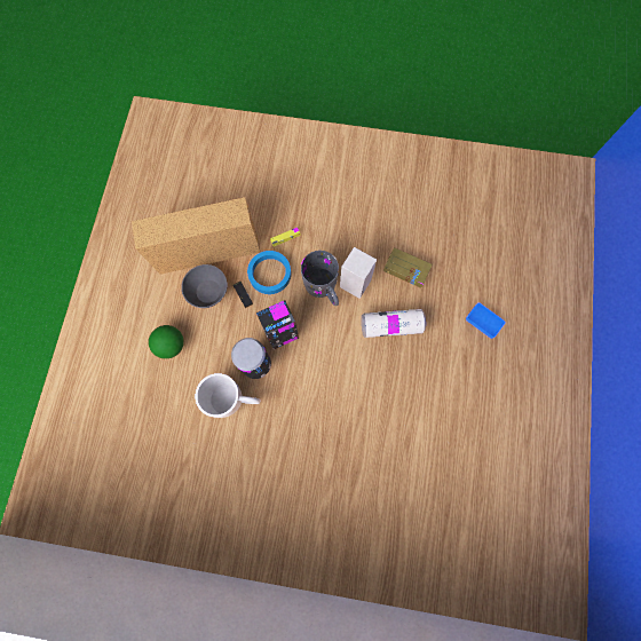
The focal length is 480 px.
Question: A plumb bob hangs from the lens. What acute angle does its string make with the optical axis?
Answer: 15°.

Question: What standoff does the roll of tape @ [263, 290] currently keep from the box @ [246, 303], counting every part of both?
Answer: 0.7 in.

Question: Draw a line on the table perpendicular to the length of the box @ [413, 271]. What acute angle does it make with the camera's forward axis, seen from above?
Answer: 26°.

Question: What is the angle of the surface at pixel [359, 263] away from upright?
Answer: 90°.

